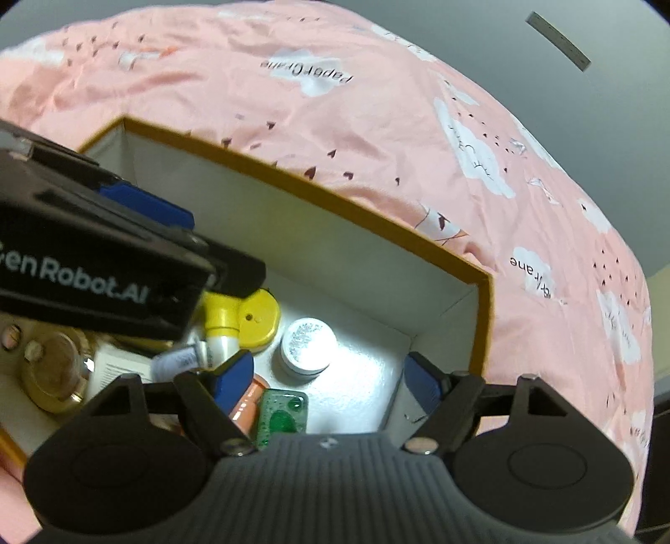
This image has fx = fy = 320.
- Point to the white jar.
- (308, 345)
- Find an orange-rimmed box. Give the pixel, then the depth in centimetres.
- (482, 318), 17 cm
